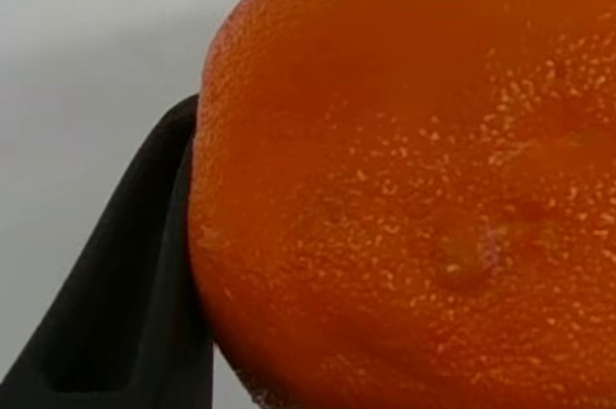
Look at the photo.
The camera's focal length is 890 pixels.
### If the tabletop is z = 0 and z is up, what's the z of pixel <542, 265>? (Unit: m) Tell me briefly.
It's 0.142 m up.

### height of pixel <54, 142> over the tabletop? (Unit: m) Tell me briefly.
Its height is 0.000 m.

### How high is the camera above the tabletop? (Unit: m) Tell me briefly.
The camera is at 0.207 m.

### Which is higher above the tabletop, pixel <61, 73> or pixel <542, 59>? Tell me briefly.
It's pixel <542, 59>.

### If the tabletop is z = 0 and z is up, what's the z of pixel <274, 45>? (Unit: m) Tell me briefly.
It's 0.127 m up.

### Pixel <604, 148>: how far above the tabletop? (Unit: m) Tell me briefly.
It's 0.139 m up.

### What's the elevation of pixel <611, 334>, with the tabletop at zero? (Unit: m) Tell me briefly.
Its height is 0.144 m.

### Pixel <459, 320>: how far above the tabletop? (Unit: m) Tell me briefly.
It's 0.144 m up.

